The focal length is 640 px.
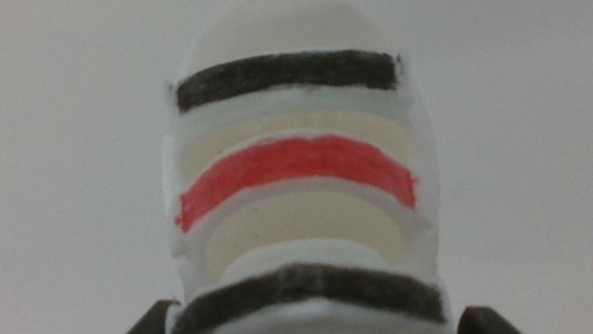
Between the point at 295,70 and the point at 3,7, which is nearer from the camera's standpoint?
the point at 295,70

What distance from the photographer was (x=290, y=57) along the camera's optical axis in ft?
0.340

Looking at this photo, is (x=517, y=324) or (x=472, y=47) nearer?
(x=517, y=324)

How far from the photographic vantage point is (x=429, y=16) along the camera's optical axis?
0.314m

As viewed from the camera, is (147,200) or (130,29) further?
(130,29)

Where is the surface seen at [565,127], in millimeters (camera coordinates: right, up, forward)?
(121, 18, 298)

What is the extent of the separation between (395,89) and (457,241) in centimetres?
7.6

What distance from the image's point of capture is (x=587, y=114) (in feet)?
0.980

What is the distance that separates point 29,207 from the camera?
0.299 meters

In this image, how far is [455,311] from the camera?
0.916 ft

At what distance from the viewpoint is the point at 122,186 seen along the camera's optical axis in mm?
300

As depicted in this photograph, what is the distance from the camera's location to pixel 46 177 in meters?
0.303

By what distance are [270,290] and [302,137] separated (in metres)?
0.024

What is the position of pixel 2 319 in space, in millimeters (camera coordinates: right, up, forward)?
(-133, -69, 286)

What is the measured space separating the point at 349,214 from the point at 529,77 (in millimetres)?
237

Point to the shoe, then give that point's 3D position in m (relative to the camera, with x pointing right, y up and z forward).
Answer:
[299, 230], at (0.000, -0.009, 0.092)

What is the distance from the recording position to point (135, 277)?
0.948 ft

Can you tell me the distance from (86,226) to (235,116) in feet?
0.712
